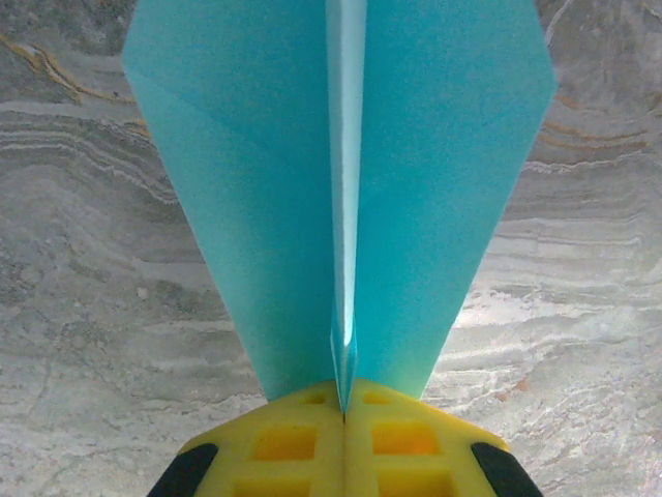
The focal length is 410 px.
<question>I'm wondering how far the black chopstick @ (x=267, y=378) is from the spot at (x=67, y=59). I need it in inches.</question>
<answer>I can't see the black chopstick here.</answer>
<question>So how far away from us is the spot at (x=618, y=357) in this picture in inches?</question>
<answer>5.4 in</answer>
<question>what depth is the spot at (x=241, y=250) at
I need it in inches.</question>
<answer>3.5 in</answer>
